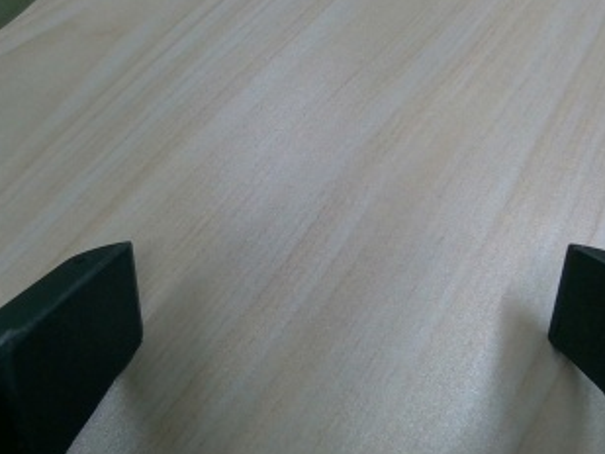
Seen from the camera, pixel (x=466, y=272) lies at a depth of 102 mm.
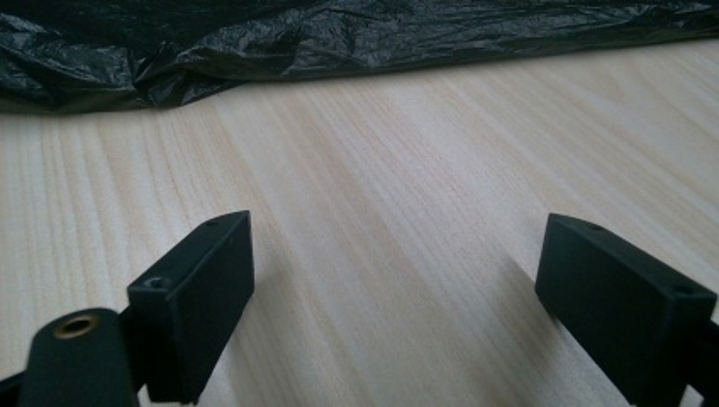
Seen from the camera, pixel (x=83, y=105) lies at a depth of 135 mm.
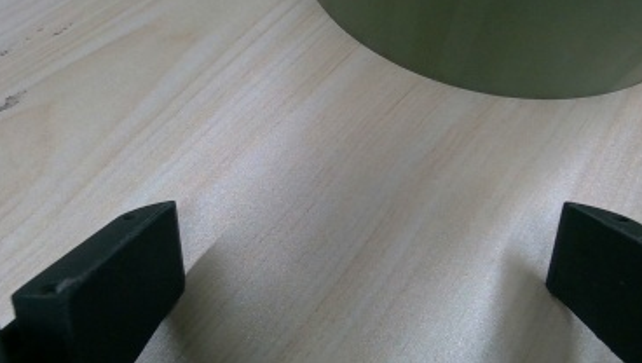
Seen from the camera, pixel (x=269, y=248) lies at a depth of 100 mm.
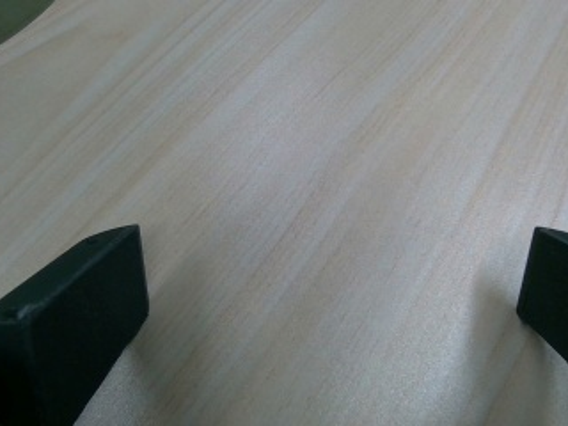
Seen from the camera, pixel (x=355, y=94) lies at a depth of 127 mm.
